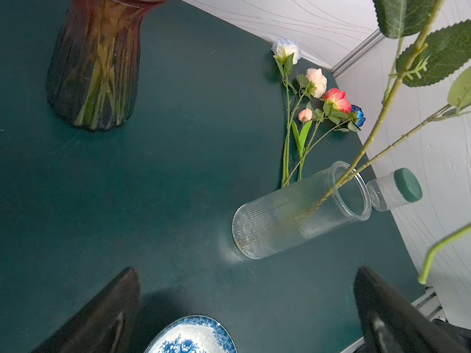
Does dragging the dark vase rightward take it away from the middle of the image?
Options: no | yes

no

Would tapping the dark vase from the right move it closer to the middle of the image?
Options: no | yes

no

